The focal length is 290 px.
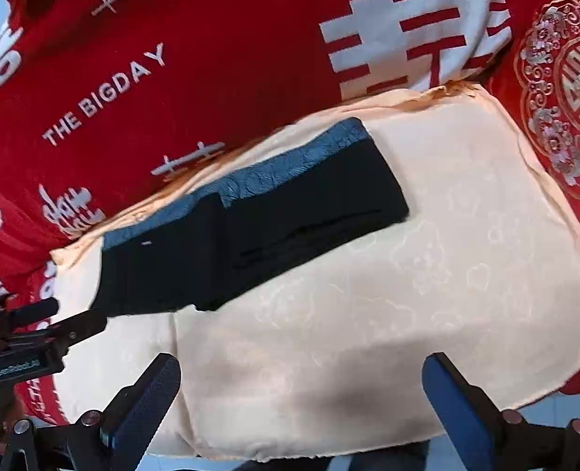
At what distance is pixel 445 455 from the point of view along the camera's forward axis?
1.796 ft

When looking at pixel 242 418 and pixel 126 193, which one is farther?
pixel 126 193

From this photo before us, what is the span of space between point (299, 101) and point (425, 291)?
0.339m

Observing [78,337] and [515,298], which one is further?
[515,298]

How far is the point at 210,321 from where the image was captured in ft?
1.304

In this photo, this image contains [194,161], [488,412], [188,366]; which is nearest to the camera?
[488,412]

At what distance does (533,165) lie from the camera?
30.0cm

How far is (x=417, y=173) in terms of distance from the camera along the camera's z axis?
370 millimetres

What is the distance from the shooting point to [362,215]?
1.107 ft

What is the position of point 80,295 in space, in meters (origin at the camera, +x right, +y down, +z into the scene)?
(-0.510, 0.125, 0.549)

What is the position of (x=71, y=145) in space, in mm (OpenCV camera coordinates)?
(-428, -194, 426)

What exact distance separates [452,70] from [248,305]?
0.485 meters

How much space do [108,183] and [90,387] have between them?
0.434m

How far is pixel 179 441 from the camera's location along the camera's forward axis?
0.372 metres

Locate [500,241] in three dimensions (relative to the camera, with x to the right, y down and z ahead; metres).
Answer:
(0.264, -0.001, 0.293)

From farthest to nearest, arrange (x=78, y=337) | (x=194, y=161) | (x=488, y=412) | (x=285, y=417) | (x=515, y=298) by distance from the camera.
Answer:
(x=194, y=161) > (x=285, y=417) > (x=515, y=298) > (x=78, y=337) > (x=488, y=412)

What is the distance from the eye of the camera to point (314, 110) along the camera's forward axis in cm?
45.1

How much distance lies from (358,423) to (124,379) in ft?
1.372

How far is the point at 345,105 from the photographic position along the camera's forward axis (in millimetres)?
439

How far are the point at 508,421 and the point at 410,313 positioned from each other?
263mm

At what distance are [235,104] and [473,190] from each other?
371 mm

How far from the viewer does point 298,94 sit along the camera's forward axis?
416 millimetres

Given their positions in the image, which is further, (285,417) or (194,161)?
(194,161)
